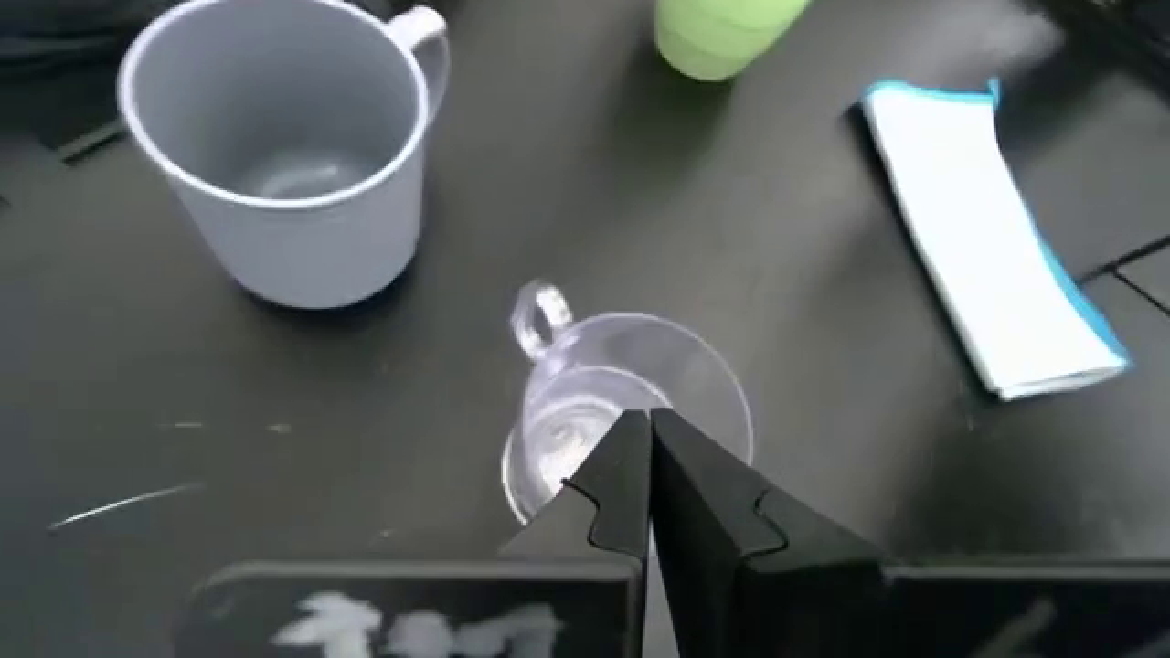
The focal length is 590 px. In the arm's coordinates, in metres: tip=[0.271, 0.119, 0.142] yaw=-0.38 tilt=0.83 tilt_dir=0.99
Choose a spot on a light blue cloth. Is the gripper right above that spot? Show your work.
Light blue cloth: pixel (1037, 337)
Spot straight below the gripper: (534, 531)
Error right in the image ~ 0.294 m
Error up in the image ~ 0.116 m
Image right, in the arm's axes = (cos(yaw), sin(yaw)) = (cos(-0.38), sin(-0.38)) = (0.929, -0.371)
Image up, in the arm's axes = (-sin(yaw), cos(yaw)) = (0.371, 0.929)
Move = error right * image right + error up * image up = 0.294 * (0.929, -0.371) + 0.116 * (0.371, 0.929) = (0.316, -0.001) m
New position = tip + move = (0.271, 0.119) + (0.316, -0.001) = (0.587, 0.118) m
Distance to move = sqrt(0.316**2 + (-0.001)**2) = 0.316 m
Lined up (within 0.02 m)? 0.316 >= 0.02, so no
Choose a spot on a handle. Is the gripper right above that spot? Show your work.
Handle: pixel (538, 300)
Spot straight below the gripper: (534, 531)
Error right in the image ~ -0.004 m
Error up in the image ~ 0.109 m
Image right, in the arm's axes = (cos(yaw), sin(yaw)) = (cos(-0.38), sin(-0.38)) = (0.929, -0.371)
Image up, in the arm's axes = (-sin(yaw), cos(yaw)) = (0.371, 0.929)
Move = error right * image right + error up * image up = -0.004 * (0.929, -0.371) + 0.109 * (0.371, 0.929) = (0.037, 0.103) m
New position = tip + move = (0.271, 0.119) + (0.037, 0.103) = (0.308, 0.222) m
Distance to move = sqrt(0.037**2 + 0.103**2) = 0.109 m
Lined up (within 0.02 m)? 0.109 >= 0.02, so no
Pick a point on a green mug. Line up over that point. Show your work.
Green mug: pixel (713, 33)
Spot straight below the gripper: (534, 531)
Error right in the image ~ 0.080 m
Error up in the image ~ 0.260 m
Image right, in the arm's axes = (cos(yaw), sin(yaw)) = (cos(-0.38), sin(-0.38)) = (0.929, -0.371)
Image up, in the arm's axes = (-sin(yaw), cos(yaw)) = (0.371, 0.929)
Move = error right * image right + error up * image up = 0.080 * (0.929, -0.371) + 0.260 * (0.371, 0.929) = (0.171, 0.212) m
New position = tip + move = (0.271, 0.119) + (0.171, 0.212) = (0.442, 0.331) m
Distance to move = sqrt(0.171**2 + 0.212**2) = 0.272 m
Lined up already (within 0.02 m)? 0.272 >= 0.02, so no
